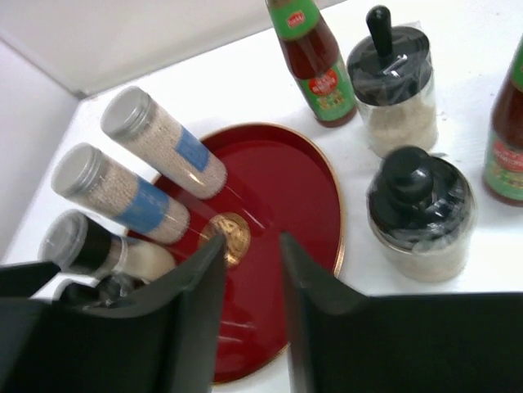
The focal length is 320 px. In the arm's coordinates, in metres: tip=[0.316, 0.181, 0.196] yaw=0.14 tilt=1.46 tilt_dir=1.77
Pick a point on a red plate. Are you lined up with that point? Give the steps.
Red plate: at (282, 180)
Where the gripper would land if it went straight down: (352, 315)
Offset right in the image: about -0.056 m
Offset up in the image: about 0.156 m
Image right, in the arm's axes = (cos(yaw), sin(yaw)) = (cos(0.14), sin(0.14)) = (0.990, 0.140)
Image up, in the arm's axes = (-sin(yaw), cos(yaw)) = (-0.140, 0.990)
Move = offset right * image right + offset up * image up = -0.056 * (0.990, 0.140) + 0.156 * (-0.140, 0.990) = (-0.077, 0.147) m
Target = tip + move = (0.316, 0.181) + (-0.077, 0.147) = (0.239, 0.328) m
Distance to move = sqrt((-0.077)^2 + 0.147^2) = 0.166 m
Lined up (within 0.02 m)? 0.166 >= 0.02, so no
